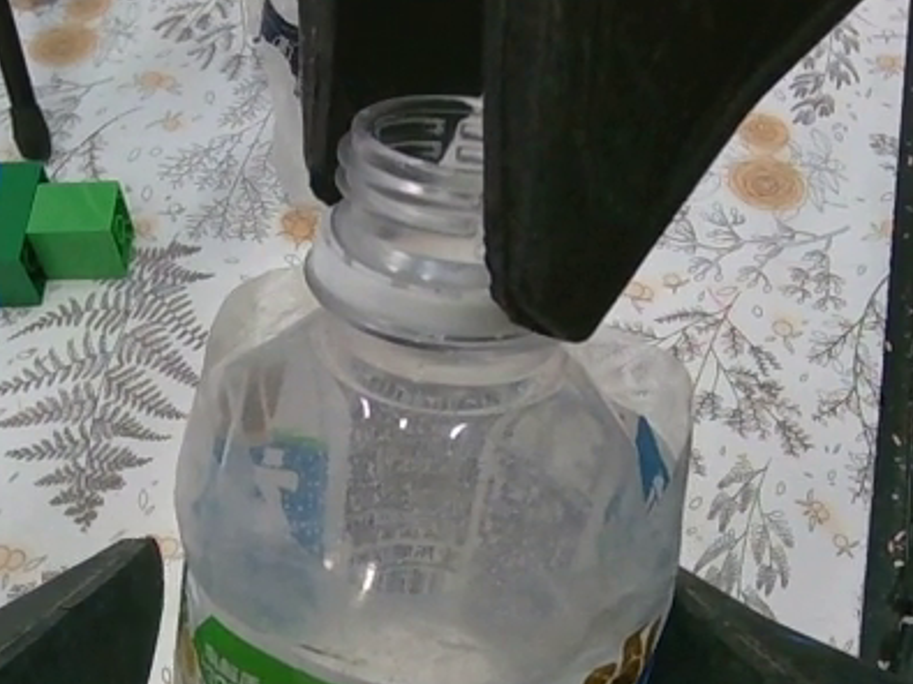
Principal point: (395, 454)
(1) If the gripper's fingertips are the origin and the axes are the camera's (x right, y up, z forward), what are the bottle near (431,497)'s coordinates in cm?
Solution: (0.5, 1.4, -5.7)
